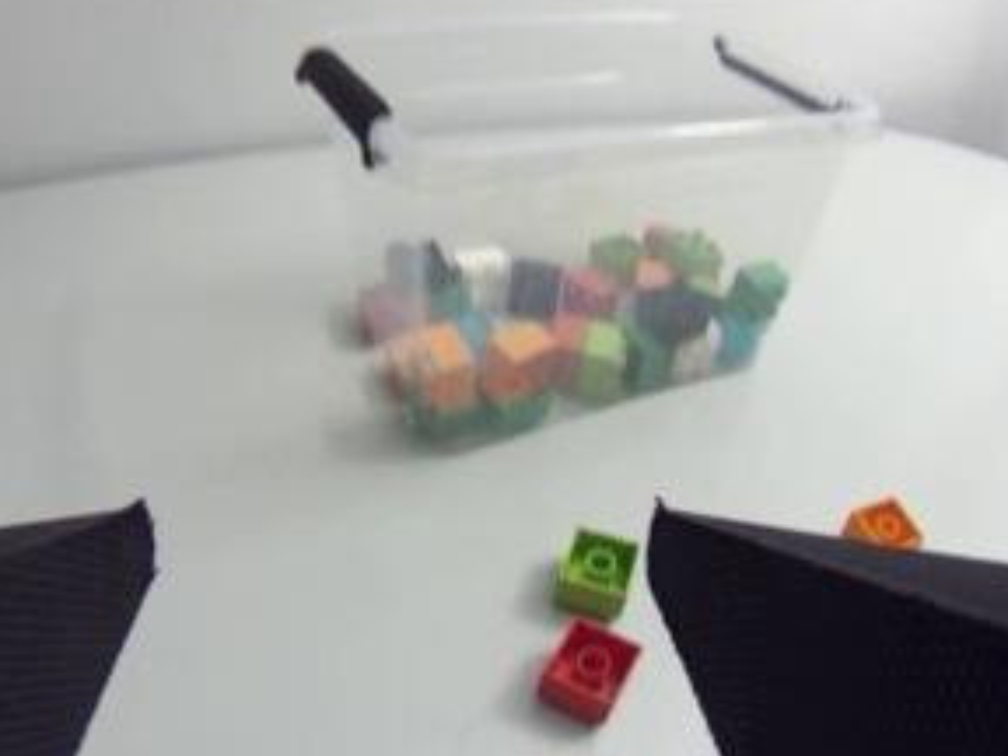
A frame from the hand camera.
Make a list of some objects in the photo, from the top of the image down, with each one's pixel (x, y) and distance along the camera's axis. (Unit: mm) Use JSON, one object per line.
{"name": "clear plastic storage box", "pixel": [547, 218], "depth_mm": 330}
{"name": "green toy block", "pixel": [691, 253], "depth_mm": 378}
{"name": "green toy block", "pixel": [617, 257], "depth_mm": 361}
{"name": "red toy block", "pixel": [586, 292], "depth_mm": 368}
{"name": "green toy block", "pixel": [757, 292], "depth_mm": 423}
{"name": "red toy block", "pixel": [383, 313], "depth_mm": 437}
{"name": "red toy block", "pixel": [568, 330], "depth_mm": 383}
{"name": "green toy block", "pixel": [603, 348], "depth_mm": 401}
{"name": "orange toy block", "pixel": [519, 358], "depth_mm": 384}
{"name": "orange toy block", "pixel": [435, 365], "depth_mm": 375}
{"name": "green toy block", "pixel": [645, 369], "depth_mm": 430}
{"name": "green toy block", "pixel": [530, 411], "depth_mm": 412}
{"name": "orange toy block", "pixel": [883, 523], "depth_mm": 336}
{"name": "green toy block", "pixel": [593, 575], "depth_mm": 326}
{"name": "red toy block", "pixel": [589, 666], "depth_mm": 298}

